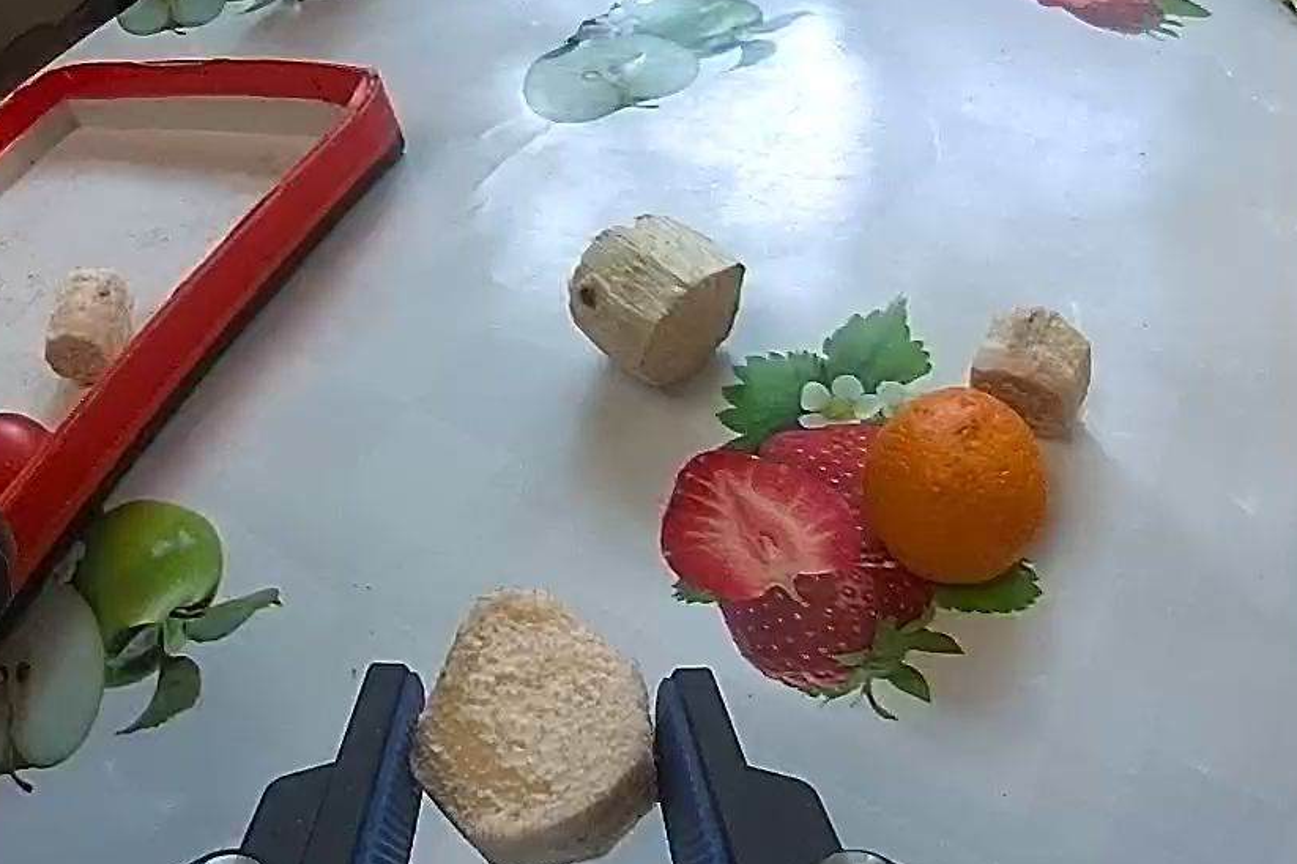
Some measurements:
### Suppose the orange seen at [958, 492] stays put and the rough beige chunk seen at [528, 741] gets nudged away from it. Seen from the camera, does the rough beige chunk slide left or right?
left

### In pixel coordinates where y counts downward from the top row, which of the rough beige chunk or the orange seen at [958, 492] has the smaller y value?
the orange

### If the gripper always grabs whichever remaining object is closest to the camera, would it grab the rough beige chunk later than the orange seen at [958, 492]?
no

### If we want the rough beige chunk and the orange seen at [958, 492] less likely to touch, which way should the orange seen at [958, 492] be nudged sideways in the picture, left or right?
right

